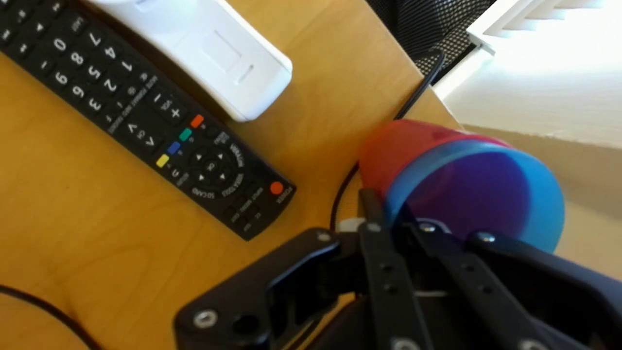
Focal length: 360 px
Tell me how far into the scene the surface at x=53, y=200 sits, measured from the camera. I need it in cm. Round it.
about 24 cm
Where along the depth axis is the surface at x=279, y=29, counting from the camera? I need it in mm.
about 226 mm
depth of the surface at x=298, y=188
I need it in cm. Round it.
about 25 cm
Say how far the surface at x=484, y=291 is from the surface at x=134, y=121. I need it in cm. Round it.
about 20 cm
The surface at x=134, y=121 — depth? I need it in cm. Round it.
about 21 cm
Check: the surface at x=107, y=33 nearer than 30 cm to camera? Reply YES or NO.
YES
